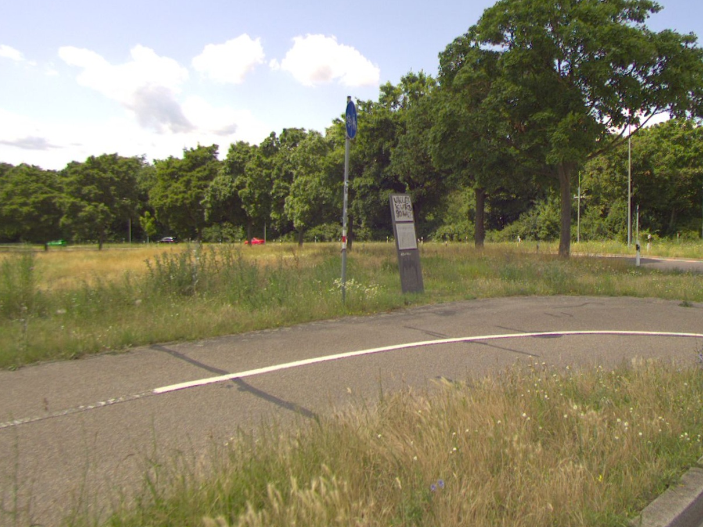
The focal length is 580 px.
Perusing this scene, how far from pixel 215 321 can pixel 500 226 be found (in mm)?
67525

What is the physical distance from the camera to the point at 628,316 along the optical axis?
921 cm

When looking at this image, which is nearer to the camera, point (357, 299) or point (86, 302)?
point (86, 302)

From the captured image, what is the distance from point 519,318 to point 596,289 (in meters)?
4.56

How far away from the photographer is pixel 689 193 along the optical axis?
192 ft

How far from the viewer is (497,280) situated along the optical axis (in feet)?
41.5

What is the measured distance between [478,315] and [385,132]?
34628 millimetres

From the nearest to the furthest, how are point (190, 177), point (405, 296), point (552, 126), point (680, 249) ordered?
1. point (405, 296)
2. point (552, 126)
3. point (680, 249)
4. point (190, 177)

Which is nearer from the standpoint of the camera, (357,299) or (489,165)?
(357,299)

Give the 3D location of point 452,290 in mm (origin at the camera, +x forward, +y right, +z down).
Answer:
(11810, 2095, 539)

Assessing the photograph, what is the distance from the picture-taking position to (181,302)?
8.39 metres

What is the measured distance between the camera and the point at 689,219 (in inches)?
2085

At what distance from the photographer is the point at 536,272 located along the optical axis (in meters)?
13.4

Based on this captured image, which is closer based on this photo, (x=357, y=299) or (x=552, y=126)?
(x=357, y=299)

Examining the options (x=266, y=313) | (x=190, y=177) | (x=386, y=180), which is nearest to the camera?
(x=266, y=313)

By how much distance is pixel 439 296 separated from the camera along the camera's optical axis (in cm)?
1094

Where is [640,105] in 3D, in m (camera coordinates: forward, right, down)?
(18.29, 9.68, -5.08)

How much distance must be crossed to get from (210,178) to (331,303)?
7407 centimetres

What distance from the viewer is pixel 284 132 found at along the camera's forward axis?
64.8m

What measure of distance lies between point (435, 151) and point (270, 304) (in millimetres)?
13849

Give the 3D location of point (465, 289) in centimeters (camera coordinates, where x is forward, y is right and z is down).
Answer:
(1174, 236, 51)

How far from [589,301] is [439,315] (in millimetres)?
3746

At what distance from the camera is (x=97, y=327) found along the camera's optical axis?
23.9 feet
